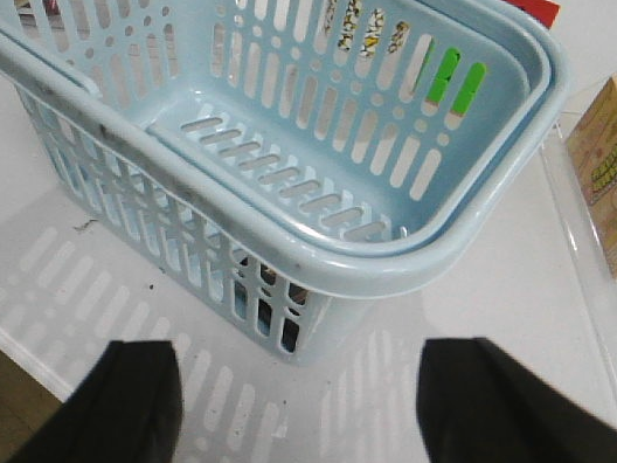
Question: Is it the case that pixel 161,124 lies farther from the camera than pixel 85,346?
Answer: yes

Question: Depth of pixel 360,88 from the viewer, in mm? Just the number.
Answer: 429

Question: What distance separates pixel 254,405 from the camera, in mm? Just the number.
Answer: 378

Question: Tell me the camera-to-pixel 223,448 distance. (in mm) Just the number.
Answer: 359

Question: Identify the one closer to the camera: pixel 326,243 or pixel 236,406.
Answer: pixel 326,243

